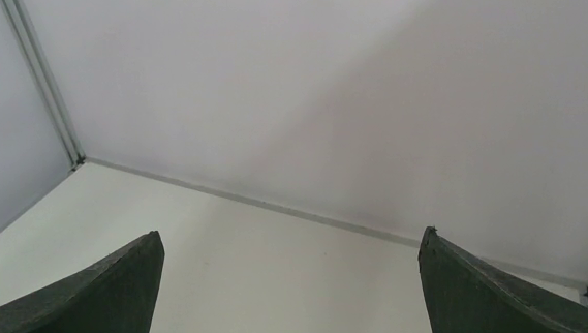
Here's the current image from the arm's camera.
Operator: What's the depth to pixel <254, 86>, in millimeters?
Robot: About 813 millimeters.
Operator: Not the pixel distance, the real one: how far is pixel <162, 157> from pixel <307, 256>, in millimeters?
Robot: Just about 414 millimeters.
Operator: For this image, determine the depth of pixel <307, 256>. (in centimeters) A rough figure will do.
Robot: Pixel <307, 256> sits about 84 centimeters away.
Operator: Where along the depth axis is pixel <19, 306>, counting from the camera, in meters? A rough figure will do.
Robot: Looks like 0.08 meters.
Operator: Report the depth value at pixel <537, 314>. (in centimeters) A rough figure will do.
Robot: It's 8 centimeters away.
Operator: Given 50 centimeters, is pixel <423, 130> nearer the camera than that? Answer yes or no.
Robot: no
